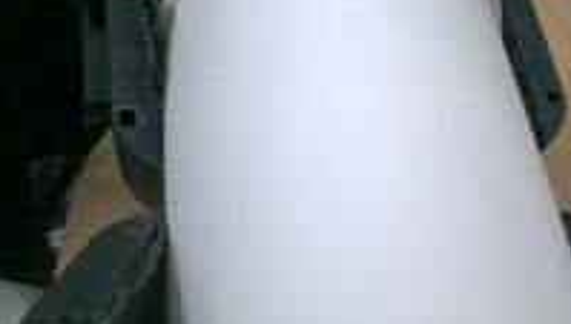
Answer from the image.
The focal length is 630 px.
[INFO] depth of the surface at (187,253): 0.08 m
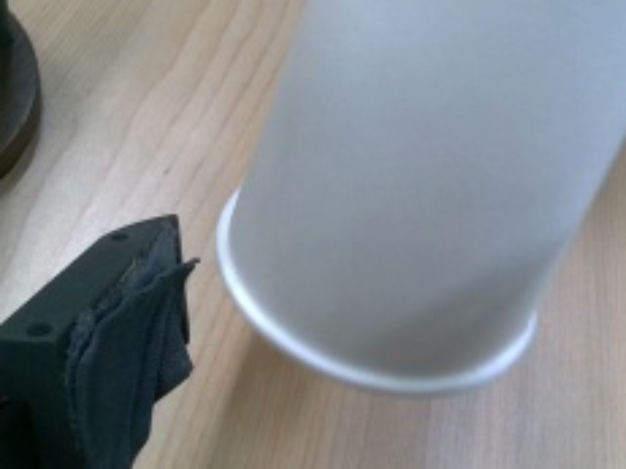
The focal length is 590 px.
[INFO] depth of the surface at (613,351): 0.21 m
